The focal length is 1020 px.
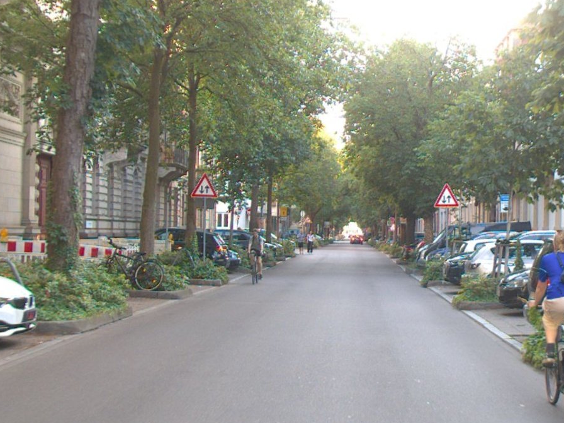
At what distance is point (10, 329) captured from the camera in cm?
1355

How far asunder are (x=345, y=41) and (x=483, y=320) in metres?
27.5

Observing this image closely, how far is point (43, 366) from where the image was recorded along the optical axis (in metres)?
12.2

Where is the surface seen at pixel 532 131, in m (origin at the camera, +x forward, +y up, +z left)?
(22.74, 1.74, -5.71)

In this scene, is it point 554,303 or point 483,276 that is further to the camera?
point 483,276

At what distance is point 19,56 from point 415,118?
2076 cm

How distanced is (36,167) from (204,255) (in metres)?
6.15

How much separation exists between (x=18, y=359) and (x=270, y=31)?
48.6 ft

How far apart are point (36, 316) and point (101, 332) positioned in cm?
204

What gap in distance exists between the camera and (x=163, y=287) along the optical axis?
2502 centimetres

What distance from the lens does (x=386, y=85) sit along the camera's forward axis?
44.6 meters

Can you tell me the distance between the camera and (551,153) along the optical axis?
79.5 feet

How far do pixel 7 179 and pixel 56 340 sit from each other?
707 inches

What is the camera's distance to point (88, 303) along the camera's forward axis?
1690 centimetres

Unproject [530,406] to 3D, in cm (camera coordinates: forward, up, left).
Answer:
(967, -181, -242)

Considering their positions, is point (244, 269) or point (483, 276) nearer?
point (483, 276)

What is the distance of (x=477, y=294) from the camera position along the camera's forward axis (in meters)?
22.8

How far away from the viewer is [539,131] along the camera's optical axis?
22.4 m

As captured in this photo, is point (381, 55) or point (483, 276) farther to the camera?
point (381, 55)

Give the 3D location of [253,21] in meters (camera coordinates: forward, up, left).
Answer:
(24.45, 4.29, 0.64)

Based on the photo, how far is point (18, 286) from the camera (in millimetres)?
14180

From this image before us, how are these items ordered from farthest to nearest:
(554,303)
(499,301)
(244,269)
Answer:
1. (244,269)
2. (499,301)
3. (554,303)

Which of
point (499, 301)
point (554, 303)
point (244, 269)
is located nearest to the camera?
point (554, 303)
